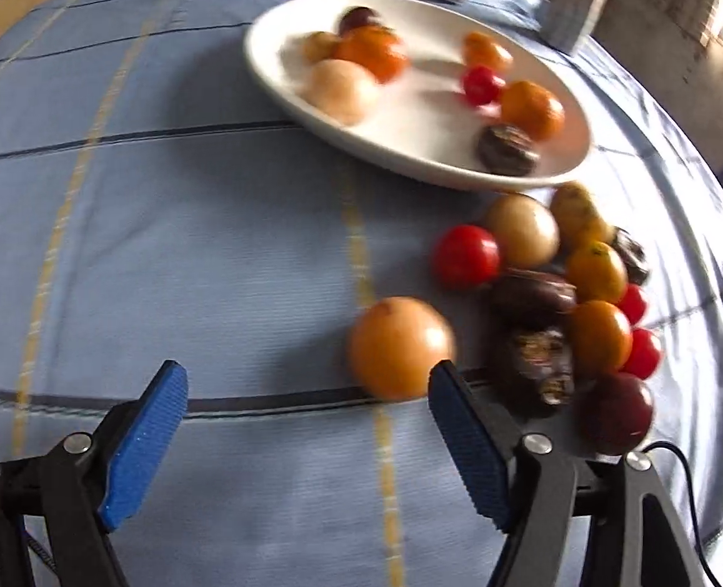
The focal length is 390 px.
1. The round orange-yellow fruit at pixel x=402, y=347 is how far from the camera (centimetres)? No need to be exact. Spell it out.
Fourteen centimetres
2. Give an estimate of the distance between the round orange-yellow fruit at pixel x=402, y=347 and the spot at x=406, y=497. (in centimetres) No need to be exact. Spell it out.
Six centimetres
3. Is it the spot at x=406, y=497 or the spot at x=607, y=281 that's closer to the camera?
The spot at x=406, y=497
